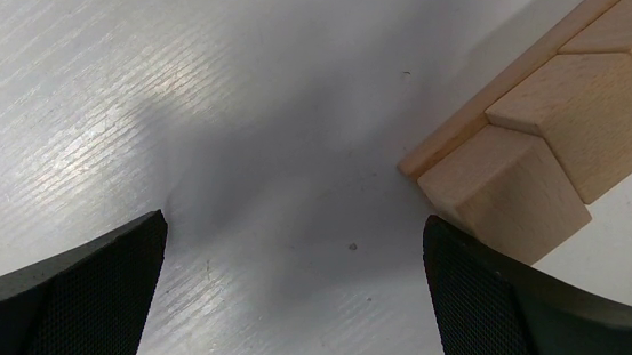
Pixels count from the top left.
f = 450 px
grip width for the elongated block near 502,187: 30 mm
